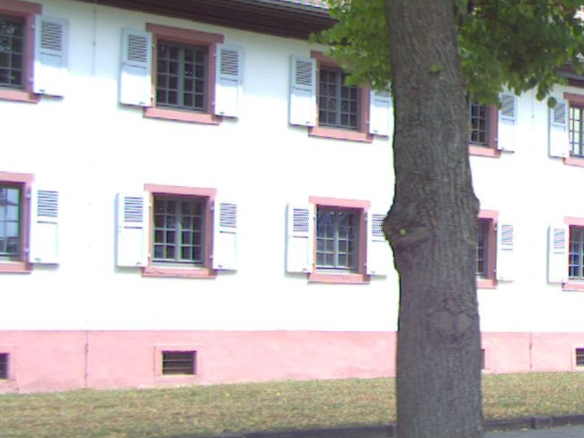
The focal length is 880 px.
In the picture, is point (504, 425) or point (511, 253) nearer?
point (504, 425)

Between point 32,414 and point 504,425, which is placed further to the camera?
point 32,414

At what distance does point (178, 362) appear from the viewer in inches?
693

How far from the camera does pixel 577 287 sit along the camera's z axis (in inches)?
808

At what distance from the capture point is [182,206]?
21.5 meters

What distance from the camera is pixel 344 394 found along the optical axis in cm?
1154

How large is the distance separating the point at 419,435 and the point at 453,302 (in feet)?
2.75

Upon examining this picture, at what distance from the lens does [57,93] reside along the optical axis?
17.3 meters

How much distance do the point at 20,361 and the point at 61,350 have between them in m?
0.69

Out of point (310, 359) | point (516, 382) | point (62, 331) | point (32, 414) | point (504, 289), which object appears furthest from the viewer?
point (504, 289)

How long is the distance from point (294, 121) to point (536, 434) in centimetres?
1095

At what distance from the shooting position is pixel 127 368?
17.1 metres

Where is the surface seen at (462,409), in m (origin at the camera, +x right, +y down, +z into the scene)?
(1.07, 1.16, 5.42)

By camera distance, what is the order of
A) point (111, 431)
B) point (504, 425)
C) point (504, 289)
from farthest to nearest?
point (504, 289) > point (504, 425) > point (111, 431)

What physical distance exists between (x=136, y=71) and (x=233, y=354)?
547 centimetres

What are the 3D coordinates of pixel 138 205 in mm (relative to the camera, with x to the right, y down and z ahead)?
(-2756, -220, 17493)

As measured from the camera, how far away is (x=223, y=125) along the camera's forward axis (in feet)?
59.5

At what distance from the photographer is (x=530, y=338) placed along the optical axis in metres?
20.0

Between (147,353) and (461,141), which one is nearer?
(461,141)

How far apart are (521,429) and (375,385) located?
12.9ft

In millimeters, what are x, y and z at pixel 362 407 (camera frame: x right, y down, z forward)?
(803, 2075, 10017)

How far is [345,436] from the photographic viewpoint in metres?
8.86

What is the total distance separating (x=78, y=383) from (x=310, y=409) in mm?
6569
